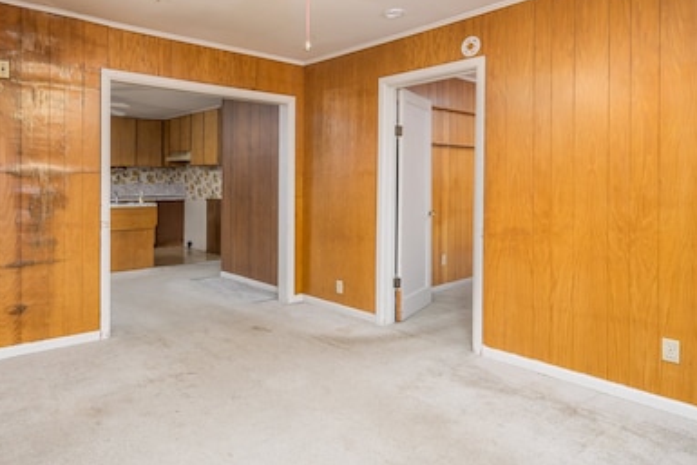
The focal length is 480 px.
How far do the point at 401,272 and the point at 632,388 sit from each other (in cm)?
190

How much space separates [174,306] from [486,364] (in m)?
2.91

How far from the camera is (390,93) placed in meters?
4.31

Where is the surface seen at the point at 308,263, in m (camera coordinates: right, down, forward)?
(-0.46, 0.31, 5.14)

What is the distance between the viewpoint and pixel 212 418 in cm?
259

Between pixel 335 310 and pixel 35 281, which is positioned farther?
pixel 335 310

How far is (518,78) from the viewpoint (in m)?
3.49

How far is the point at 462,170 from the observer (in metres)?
6.09

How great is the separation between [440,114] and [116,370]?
4284 mm

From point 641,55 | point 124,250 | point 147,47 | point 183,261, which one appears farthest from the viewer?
point 183,261

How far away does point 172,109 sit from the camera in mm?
7171

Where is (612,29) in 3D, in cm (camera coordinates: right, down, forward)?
(156, -124, 307)

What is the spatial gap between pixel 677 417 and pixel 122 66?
4318mm

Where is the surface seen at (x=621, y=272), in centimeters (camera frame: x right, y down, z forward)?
(158, 21, 317)

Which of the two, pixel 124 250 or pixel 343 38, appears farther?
pixel 124 250

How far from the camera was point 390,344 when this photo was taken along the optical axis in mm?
3972

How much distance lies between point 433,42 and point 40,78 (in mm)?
3066

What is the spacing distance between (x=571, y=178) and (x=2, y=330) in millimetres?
3998

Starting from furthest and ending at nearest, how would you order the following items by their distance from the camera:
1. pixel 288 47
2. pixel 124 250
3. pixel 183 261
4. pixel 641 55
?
pixel 183 261, pixel 124 250, pixel 288 47, pixel 641 55

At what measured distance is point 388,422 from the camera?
2.71 meters

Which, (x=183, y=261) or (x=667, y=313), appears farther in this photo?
(x=183, y=261)

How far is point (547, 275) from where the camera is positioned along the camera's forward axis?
11.4 feet

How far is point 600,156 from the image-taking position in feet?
10.5
